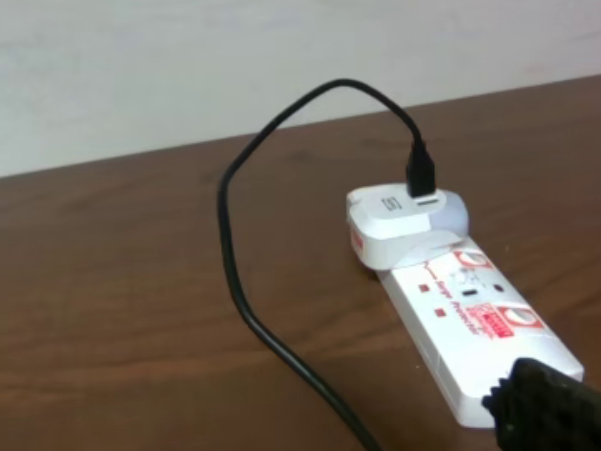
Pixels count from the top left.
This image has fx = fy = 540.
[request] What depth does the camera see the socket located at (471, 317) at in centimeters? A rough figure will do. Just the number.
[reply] 31
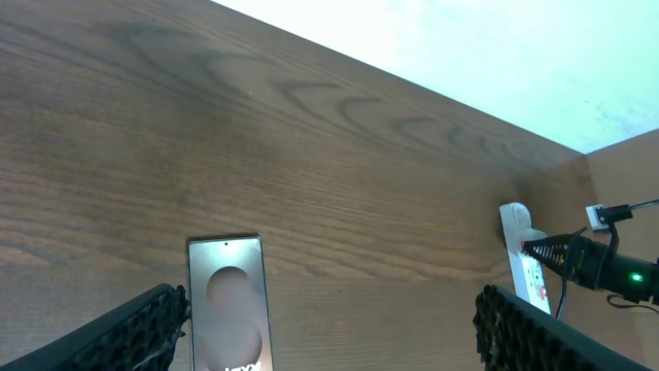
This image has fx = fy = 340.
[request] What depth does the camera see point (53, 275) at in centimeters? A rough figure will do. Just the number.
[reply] 28
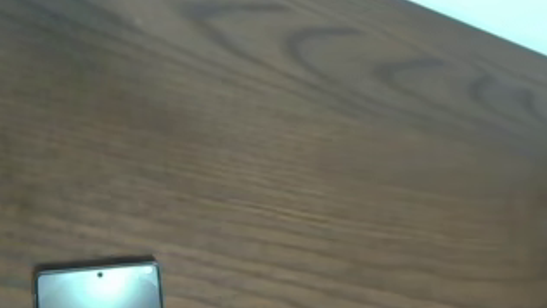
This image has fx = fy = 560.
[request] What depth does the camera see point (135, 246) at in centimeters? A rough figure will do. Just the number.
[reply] 38
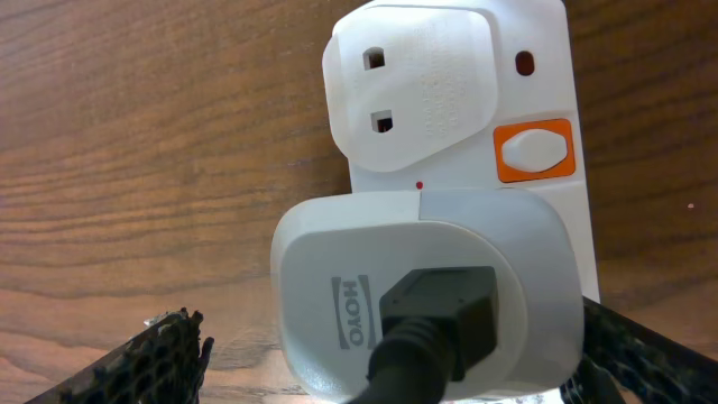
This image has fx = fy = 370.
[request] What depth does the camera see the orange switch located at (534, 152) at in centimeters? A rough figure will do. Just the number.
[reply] 10
